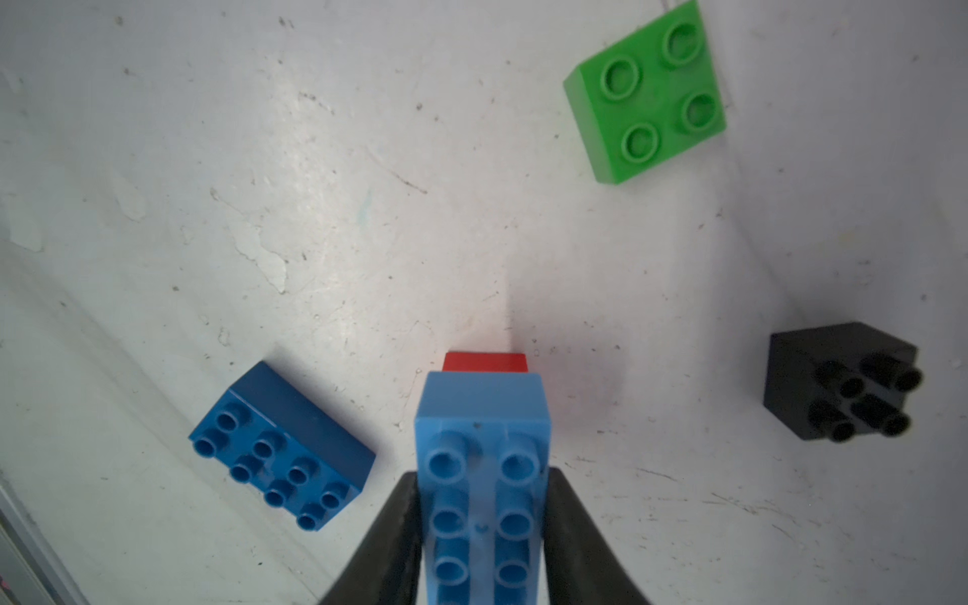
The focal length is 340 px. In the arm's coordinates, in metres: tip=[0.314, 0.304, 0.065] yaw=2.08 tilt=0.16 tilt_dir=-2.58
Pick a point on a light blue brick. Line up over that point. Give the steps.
Light blue brick: pixel (482, 472)
Where the gripper would land: (480, 490)
Gap right in the image ≈ 0.000 m
Gap up in the image ≈ 0.020 m
Image right, in the arm's axes = (cos(yaw), sin(yaw)) = (cos(2.08), sin(2.08)) = (-0.487, 0.873)
Image up, in the arm's axes = (-sin(yaw), cos(yaw)) = (-0.873, -0.487)
Move = gap right × image right + gap up × image up = 0.000 × (-0.487, 0.873) + 0.020 × (-0.873, -0.487) = (-0.017, -0.010) m
Target = tip + move = (0.314, 0.304) + (-0.017, -0.010) = (0.297, 0.294) m
Length of the move = √((-0.017)² + (-0.010)²) = 0.01972 m
Lined up before the move (within 0.02 m)? 0.01972 < 0.02, so yes
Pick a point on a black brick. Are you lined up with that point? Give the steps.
Black brick: pixel (838, 382)
Where the gripper would land: (480, 490)
Gap right in the image ≈ 0.116 m
Gap up in the image ≈ 0.020 m
Image right, in the arm's axes = (cos(yaw), sin(yaw)) = (cos(2.08), sin(2.08)) = (-0.487, 0.873)
Image up, in the arm's axes = (-sin(yaw), cos(yaw)) = (-0.873, -0.487)
Move = gap right × image right + gap up × image up = 0.116 × (-0.487, 0.873) + 0.020 × (-0.873, -0.487) = (-0.074, 0.092) m
Target = tip + move = (0.314, 0.304) + (-0.074, 0.092) = (0.240, 0.396) m
Length of the move = √((-0.074)² + 0.092²) = 0.118 m
Lined up (within 0.02 m)? 0.118 ≥ 0.02, so no
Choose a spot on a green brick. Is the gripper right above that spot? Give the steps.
Green brick: pixel (647, 99)
Where the gripper would land: (480, 490)
Gap right in the image ≈ 0.042 m
Gap up in the image ≈ 0.097 m
Image right, in the arm's axes = (cos(yaw), sin(yaw)) = (cos(2.08), sin(2.08)) = (-0.487, 0.873)
Image up, in the arm's axes = (-sin(yaw), cos(yaw)) = (-0.873, -0.487)
Move = gap right × image right + gap up × image up = 0.042 × (-0.487, 0.873) + 0.097 × (-0.873, -0.487) = (-0.105, -0.011) m
Target = tip + move = (0.314, 0.304) + (-0.105, -0.011) = (0.209, 0.293) m
Length of the move = √((-0.105)² + (-0.011)²) = 0.106 m
Lined up (within 0.02 m)? 0.106 ≥ 0.02, so no
